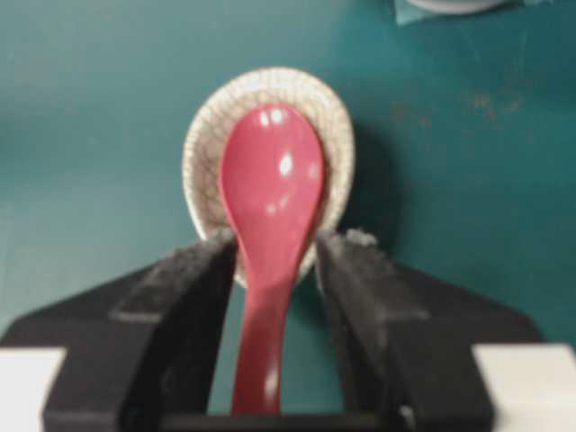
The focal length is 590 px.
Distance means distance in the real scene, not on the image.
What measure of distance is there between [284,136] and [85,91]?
0.388ft

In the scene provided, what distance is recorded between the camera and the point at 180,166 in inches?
9.74

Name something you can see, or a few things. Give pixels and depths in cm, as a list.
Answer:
- spoon (270, 180): 20.9 cm

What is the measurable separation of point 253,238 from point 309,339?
4.1 cm

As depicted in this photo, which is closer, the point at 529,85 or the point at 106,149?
the point at 529,85

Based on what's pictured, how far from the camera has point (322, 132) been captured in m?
0.215

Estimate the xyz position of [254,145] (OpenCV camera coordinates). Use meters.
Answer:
(-0.011, -0.029, 0.215)

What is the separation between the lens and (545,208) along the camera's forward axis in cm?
20.6

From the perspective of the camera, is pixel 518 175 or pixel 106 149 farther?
pixel 106 149

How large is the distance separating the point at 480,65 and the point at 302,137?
8.4 cm

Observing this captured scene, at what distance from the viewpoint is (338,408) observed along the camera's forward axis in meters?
0.193

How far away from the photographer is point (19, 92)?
0.285 metres

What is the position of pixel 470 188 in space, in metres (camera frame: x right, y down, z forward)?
(0.068, -0.013, 0.215)

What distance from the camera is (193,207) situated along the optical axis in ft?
0.675

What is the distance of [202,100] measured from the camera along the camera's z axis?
260 mm

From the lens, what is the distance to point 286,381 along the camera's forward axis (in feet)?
0.654

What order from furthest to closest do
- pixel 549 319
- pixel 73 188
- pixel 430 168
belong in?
1. pixel 73 188
2. pixel 430 168
3. pixel 549 319

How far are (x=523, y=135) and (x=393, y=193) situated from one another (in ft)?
0.174
